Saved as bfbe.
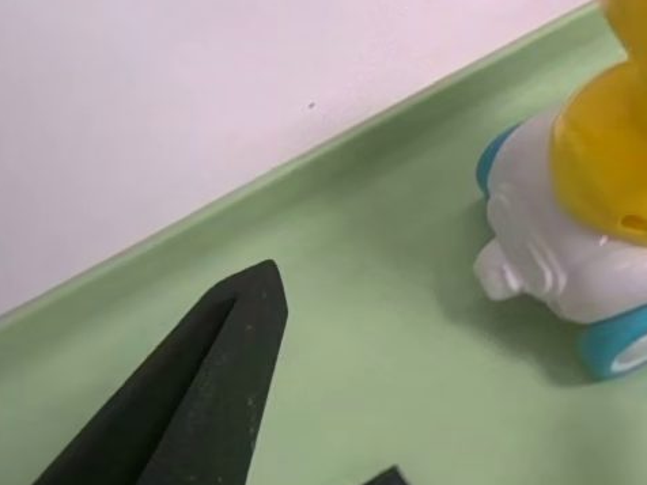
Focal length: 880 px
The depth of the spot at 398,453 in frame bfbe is 0.181 meters.
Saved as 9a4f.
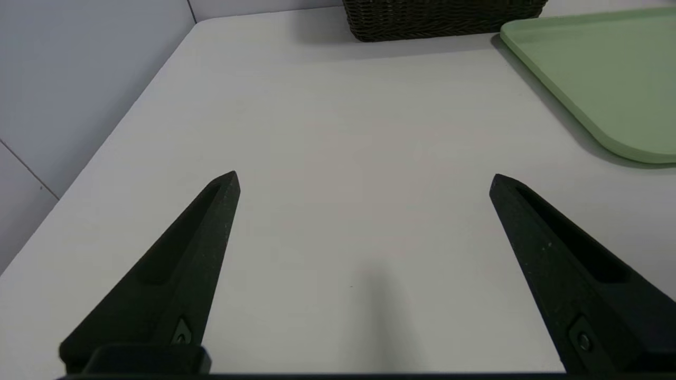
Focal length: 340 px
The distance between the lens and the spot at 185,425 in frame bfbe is 0.093 meters.
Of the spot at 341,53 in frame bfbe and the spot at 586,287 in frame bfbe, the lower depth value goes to the spot at 586,287 in frame bfbe.
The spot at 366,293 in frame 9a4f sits 0.192 meters from the camera.
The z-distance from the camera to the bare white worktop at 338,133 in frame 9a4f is 0.303 meters.
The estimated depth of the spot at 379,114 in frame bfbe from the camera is 0.218 meters.
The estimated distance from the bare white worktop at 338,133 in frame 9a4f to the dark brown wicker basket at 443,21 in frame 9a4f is 0.234 meters.
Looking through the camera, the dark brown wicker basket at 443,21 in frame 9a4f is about 0.416 meters away.
